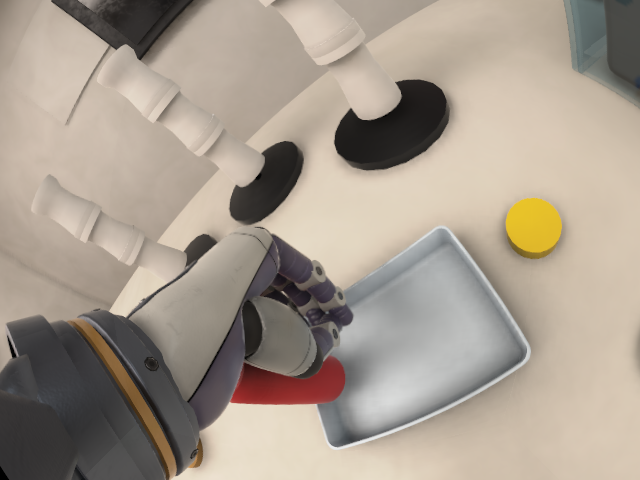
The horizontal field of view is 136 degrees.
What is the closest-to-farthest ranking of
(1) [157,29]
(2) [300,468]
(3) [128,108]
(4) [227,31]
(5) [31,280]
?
(2) [300,468] → (1) [157,29] → (4) [227,31] → (3) [128,108] → (5) [31,280]

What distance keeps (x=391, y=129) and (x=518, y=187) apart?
0.176 meters

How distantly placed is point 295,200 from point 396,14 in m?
1.503

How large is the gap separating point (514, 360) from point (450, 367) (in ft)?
0.172

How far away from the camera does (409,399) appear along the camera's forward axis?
0.611 feet

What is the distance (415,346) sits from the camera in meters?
0.206

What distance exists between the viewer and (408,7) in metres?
1.092

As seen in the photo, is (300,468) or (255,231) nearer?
(255,231)

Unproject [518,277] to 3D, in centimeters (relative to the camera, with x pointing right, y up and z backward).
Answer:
(16.3, -3.1, -17.8)

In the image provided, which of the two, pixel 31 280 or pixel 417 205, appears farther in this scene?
pixel 31 280

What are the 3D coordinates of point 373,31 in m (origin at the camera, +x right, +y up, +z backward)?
(0.303, 1.179, -1.184)

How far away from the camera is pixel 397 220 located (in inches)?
10.99

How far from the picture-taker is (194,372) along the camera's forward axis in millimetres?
63

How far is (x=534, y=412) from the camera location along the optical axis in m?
0.123

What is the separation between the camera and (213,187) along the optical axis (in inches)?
26.07

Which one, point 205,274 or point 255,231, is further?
point 255,231

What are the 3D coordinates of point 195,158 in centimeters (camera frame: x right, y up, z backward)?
(-75.7, 49.5, -146.7)

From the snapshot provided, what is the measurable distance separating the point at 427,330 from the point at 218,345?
0.186 meters

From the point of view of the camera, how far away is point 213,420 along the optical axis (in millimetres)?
68

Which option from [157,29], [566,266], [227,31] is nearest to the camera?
[566,266]

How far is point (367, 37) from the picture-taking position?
3.959 ft

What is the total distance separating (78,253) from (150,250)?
207.2 centimetres

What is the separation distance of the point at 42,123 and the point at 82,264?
4.164 ft
